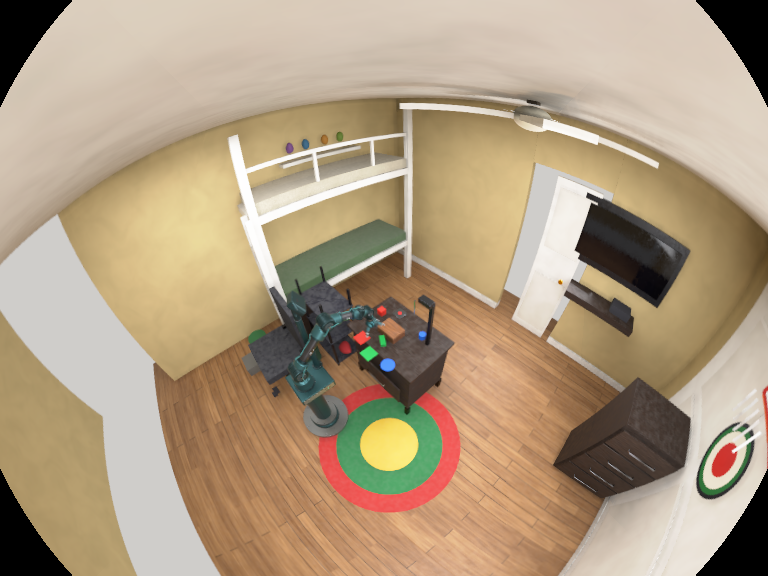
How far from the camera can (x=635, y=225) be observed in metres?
1.479

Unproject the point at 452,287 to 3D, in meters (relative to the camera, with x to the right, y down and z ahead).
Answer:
(1.056, -0.008, 3.847)

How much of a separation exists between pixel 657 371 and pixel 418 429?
2981 millimetres

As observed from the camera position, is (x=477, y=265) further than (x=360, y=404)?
Yes

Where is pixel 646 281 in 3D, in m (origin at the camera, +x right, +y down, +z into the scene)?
(2.568, -0.064, 1.553)

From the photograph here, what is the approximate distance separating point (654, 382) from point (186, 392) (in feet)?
19.606

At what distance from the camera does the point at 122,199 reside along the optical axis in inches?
54.91

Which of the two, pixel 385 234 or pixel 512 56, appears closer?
pixel 512 56

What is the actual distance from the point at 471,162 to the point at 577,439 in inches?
127.18

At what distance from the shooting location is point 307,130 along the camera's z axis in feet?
8.005

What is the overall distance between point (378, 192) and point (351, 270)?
1347 millimetres

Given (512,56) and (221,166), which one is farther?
(221,166)

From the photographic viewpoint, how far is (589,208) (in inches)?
71.40

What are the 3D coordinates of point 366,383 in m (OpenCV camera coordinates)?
(-0.194, 1.060, 2.701)

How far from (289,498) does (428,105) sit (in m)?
3.081

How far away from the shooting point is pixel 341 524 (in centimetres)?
154.3

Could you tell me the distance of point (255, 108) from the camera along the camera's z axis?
109.7 cm

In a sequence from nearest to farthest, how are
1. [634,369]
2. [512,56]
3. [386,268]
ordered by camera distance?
[512,56]
[634,369]
[386,268]

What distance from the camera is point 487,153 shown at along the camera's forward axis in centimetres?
245.3

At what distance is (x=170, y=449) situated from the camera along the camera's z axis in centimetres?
184.9

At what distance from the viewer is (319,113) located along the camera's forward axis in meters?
2.408

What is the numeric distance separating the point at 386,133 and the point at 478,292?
2664 mm

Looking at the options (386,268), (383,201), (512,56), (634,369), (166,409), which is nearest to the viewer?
(512,56)
